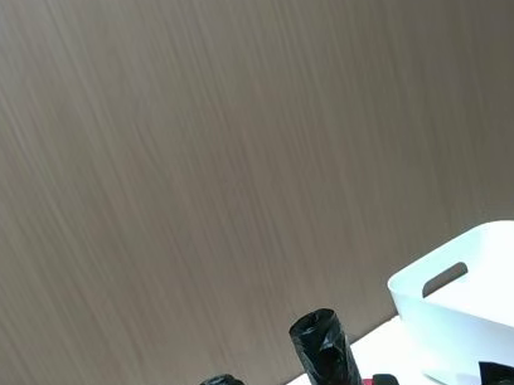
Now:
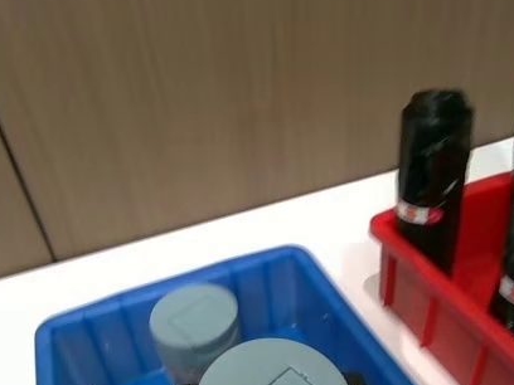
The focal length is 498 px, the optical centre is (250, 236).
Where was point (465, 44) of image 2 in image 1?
[297, 279]
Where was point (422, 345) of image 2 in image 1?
out of view
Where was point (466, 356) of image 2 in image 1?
out of view
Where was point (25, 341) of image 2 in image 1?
out of view
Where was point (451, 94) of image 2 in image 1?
[225, 381]
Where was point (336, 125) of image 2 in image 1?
[209, 373]
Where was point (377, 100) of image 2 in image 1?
[238, 343]
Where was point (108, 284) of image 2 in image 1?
out of view
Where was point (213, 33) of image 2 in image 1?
[78, 341]
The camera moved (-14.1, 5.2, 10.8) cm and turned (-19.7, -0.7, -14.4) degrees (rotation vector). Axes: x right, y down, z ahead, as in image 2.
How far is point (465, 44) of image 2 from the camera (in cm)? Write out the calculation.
Match in image 1: (297, 279)
Lens distortion: small
With the camera's turn undone = (297, 279) rotated by (19.7, 0.7, 14.4) degrees = (314, 118)
Parallax in x = 314 - 465 = -151 px
Pixels from centre = 314 - 250 = 64 px
Depth = (focal length · move right - pixels from centre · move ahead) / parallax = (498 · (-14.1) - 64 · 10.8) / (-151) = (-7021.8 - 691.2) / (-151) = -7713 / (-151) = 51.1 cm
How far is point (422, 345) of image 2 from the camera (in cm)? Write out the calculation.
Match in image 1: out of view, so can't triangulate
Depth by eye ≈ 33.6 cm
